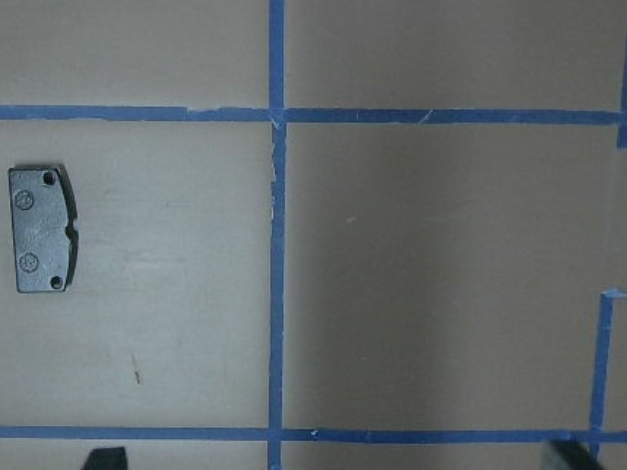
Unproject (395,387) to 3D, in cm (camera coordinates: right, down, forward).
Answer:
(6.1, 11.4, 51.3)

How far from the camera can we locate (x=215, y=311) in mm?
494

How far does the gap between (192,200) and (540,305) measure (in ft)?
0.865

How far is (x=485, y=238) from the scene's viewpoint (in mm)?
493

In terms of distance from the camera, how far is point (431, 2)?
1.505 ft

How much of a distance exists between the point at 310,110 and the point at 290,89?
0.065 feet

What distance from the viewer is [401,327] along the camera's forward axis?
0.504m

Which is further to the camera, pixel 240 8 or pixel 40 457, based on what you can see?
pixel 40 457

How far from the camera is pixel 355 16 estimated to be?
0.458m

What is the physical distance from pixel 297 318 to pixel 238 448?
112 millimetres

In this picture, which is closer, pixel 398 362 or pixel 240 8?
pixel 240 8

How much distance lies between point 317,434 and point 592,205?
0.261 m

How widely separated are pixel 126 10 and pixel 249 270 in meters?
0.199

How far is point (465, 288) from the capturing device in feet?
1.640

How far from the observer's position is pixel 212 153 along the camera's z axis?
471mm

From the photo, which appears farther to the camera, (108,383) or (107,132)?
(108,383)

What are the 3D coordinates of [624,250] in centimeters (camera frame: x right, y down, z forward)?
(22.3, 1.1, 50.0)

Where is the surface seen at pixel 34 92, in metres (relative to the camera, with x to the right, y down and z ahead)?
(-0.193, -0.098, 0.456)

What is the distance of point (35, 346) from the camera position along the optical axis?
1.616 ft

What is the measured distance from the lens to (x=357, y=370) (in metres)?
0.508

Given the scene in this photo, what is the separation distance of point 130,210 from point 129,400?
14.4 centimetres
